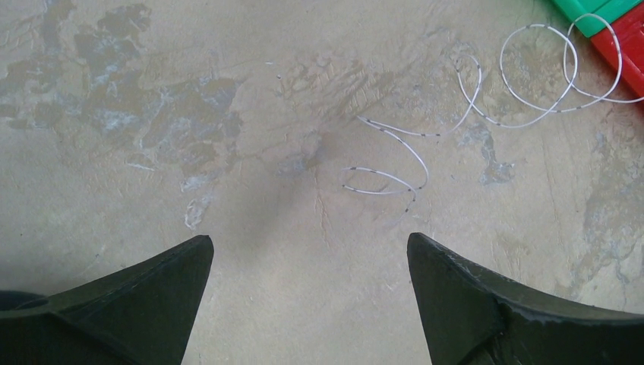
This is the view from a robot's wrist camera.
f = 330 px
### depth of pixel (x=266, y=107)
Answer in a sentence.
Along the camera's viewing axis, pixel (x=266, y=107) is 25.3 centimetres out.

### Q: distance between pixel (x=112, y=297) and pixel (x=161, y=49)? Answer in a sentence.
The segment joining pixel (x=112, y=297) and pixel (x=161, y=49) has a length of 22.2 centimetres.

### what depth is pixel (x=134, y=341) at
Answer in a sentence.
From the look of it, pixel (x=134, y=341) is 8.6 centimetres from the camera.

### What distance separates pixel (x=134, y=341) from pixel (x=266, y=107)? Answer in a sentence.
The straight-line distance between pixel (x=134, y=341) and pixel (x=266, y=107) is 19.6 centimetres.

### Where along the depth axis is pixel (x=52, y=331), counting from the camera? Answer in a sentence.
The depth of pixel (x=52, y=331) is 6.1 centimetres.

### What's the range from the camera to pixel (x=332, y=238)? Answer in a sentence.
The scene depth at pixel (x=332, y=238) is 25.6 centimetres.

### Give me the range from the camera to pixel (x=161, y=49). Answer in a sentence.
From the viewpoint of this photo, pixel (x=161, y=49) is 24.3 centimetres away.

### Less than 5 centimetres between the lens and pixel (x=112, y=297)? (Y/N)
N

